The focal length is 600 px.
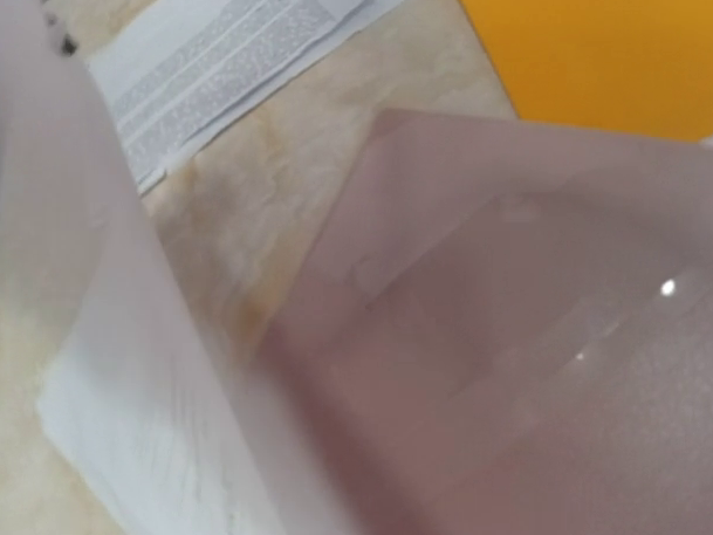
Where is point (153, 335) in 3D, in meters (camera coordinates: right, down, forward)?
(-0.094, 0.031, 0.268)

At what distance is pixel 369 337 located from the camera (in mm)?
217

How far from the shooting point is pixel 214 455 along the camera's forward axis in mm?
224

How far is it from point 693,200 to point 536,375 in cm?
7.9

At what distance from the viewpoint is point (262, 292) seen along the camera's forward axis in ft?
0.82

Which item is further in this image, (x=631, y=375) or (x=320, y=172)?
(x=320, y=172)

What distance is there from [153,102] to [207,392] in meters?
0.21

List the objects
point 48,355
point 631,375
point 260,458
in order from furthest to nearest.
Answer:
1. point 48,355
2. point 260,458
3. point 631,375

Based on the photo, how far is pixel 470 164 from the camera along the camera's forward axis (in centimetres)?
23.2

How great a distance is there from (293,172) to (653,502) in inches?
7.96

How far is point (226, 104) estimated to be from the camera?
32.5 centimetres

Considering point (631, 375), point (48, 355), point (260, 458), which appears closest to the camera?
point (631, 375)

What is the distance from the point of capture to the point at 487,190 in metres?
0.22

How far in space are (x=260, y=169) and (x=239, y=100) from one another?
0.06 meters

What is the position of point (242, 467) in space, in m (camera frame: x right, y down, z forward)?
(-0.043, 0.075, 0.216)

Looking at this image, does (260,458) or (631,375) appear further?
(260,458)

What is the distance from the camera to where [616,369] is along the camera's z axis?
172mm

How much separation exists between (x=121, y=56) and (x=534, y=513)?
42.1cm

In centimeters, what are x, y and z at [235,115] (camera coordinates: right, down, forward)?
(-6.6, -8.4, 31.9)

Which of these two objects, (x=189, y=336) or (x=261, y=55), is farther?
(x=261, y=55)

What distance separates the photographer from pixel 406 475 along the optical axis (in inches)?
7.38

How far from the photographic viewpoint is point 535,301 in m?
0.19
